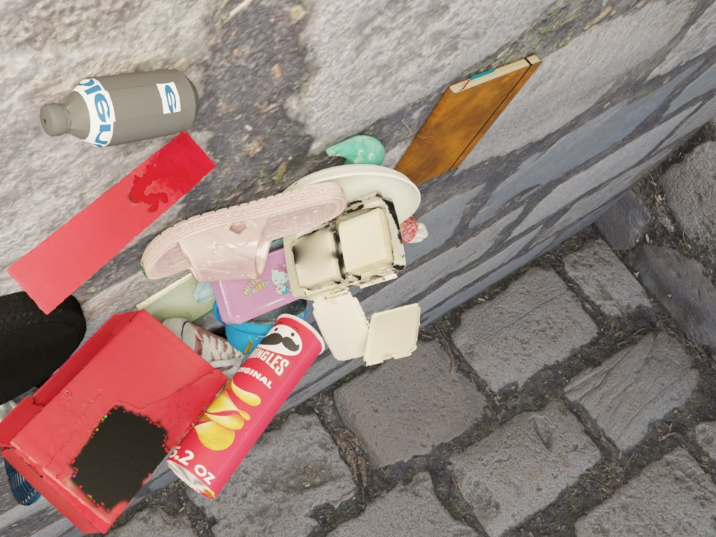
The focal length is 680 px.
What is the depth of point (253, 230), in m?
0.717
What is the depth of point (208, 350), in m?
0.944
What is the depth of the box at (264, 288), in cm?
90.6
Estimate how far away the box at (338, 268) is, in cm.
79.8
